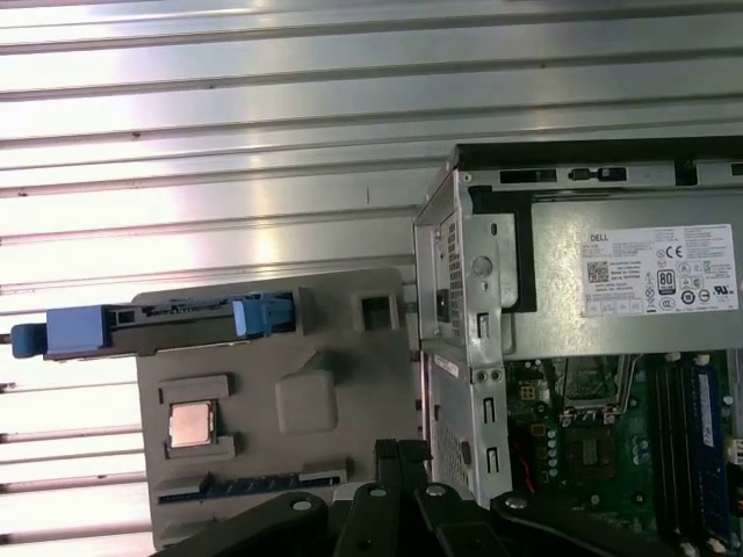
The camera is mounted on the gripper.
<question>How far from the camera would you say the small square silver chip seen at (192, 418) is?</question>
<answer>35.6 cm.</answer>
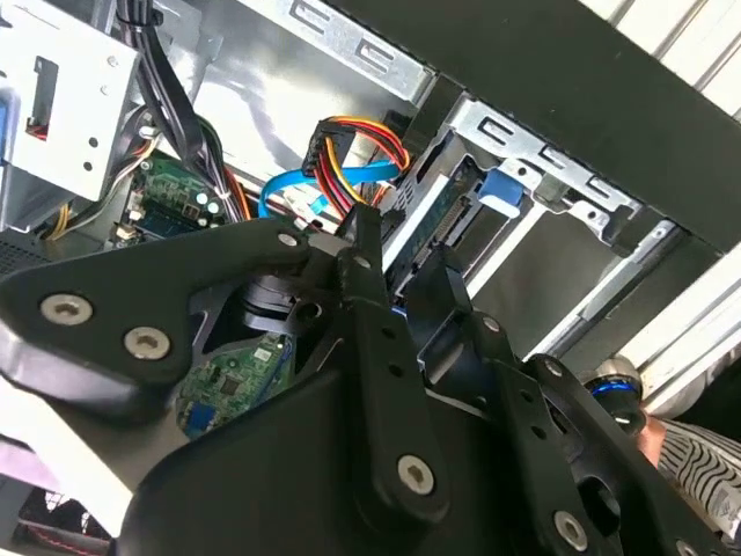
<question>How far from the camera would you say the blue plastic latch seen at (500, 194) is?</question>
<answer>17.5 cm.</answer>
